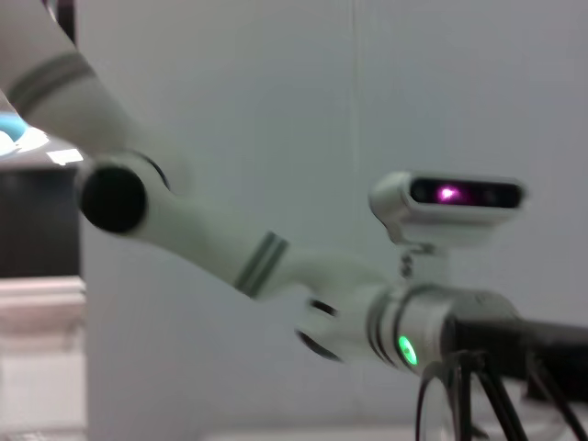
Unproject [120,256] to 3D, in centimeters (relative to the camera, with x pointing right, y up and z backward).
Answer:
(-25.1, -4.8, -78.3)

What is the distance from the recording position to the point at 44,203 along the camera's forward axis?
355.2cm

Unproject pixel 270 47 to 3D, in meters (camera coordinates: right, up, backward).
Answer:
(-0.042, 0.251, -0.799)

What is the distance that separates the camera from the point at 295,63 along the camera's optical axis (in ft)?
2.627

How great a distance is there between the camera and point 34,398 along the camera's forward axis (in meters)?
0.967

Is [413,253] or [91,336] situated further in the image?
[91,336]

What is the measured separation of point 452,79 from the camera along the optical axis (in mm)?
813

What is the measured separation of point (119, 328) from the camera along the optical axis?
784 mm

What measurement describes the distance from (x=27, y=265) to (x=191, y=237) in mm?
3503

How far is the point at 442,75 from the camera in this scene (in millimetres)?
812

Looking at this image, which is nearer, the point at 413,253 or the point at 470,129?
the point at 413,253

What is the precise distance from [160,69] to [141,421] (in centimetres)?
49.7

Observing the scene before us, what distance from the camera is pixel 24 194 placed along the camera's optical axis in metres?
3.538

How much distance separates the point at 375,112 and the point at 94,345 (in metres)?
0.517

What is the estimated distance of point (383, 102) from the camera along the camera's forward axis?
80.8cm

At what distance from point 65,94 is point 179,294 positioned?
0.386m

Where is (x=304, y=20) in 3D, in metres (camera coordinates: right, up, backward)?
(0.006, 0.290, -0.803)

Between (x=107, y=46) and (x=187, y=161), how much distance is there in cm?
19.3

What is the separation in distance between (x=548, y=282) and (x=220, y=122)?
21.08 inches

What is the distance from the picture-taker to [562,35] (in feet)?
2.694

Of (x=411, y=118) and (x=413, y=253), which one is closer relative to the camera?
(x=413, y=253)
